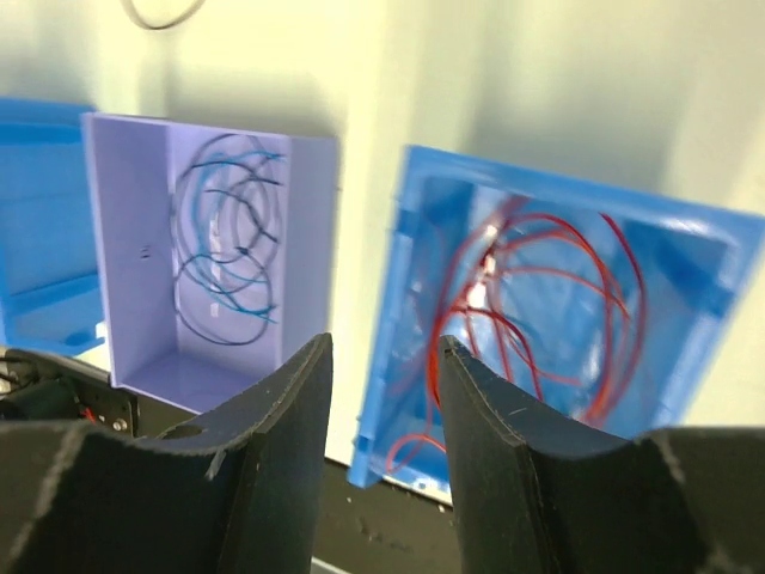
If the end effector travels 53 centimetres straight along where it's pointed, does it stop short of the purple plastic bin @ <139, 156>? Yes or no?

No

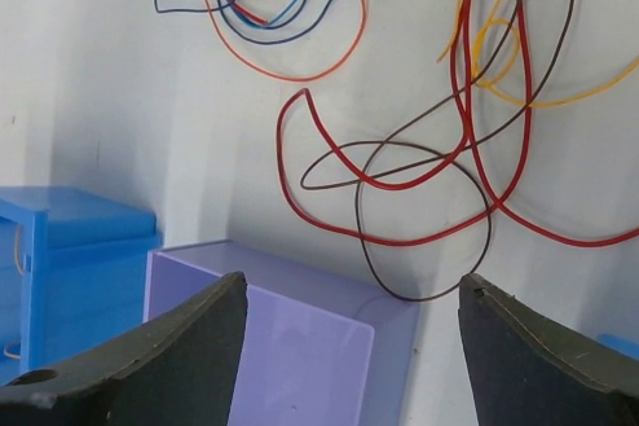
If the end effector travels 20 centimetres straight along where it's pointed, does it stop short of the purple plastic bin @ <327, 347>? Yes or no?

No

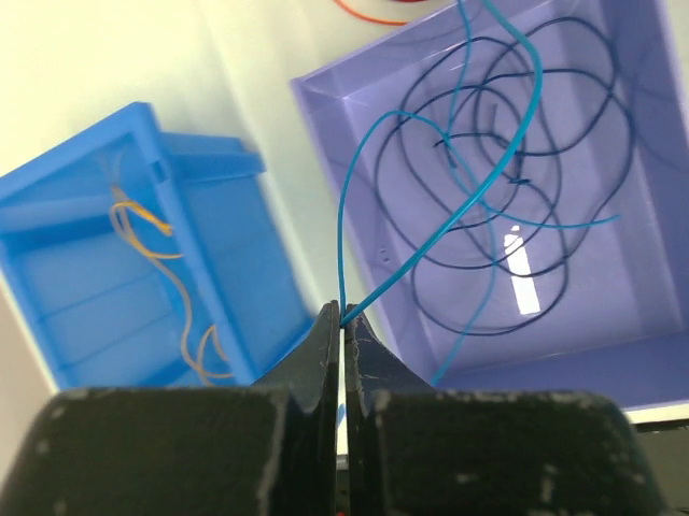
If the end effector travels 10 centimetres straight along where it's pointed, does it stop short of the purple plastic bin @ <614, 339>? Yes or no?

No

